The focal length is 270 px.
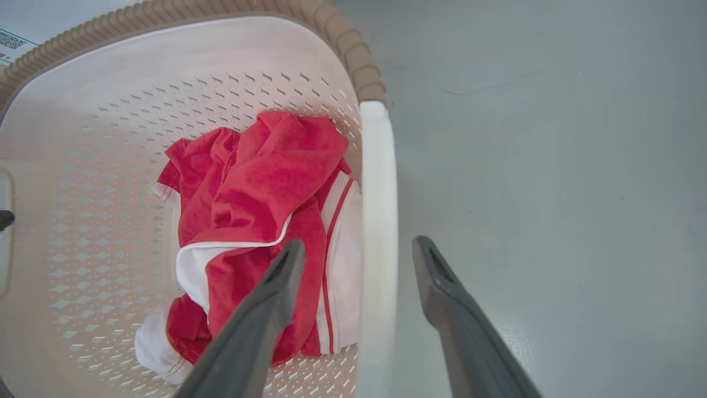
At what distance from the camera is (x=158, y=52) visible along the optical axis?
15.5cm

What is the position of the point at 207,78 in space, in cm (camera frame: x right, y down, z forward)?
(-9.4, -7.9, 17.5)

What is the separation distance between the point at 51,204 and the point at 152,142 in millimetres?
87

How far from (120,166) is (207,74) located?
0.131 metres

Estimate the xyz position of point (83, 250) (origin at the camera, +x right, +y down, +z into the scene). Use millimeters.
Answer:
(-223, 42, 218)

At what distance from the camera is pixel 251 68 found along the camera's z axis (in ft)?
0.517

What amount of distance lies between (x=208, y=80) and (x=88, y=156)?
0.128 m

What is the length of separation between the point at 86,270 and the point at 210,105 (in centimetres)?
17.4

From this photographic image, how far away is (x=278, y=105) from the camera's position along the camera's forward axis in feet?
0.590

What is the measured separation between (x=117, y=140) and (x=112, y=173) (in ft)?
0.104

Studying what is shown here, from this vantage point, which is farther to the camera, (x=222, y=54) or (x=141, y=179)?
(x=141, y=179)

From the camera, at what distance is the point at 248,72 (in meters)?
0.162

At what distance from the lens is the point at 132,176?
9.38 inches

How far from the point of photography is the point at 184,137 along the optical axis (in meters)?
0.234

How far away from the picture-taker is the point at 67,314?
0.203 m

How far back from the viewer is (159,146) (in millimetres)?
238

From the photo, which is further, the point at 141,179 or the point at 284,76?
the point at 141,179

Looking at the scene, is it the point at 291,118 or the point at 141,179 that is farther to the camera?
the point at 141,179

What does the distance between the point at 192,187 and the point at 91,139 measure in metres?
0.081

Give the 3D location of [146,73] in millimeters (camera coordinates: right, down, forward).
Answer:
(-134, -82, 173)

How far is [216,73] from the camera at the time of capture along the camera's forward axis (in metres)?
0.170
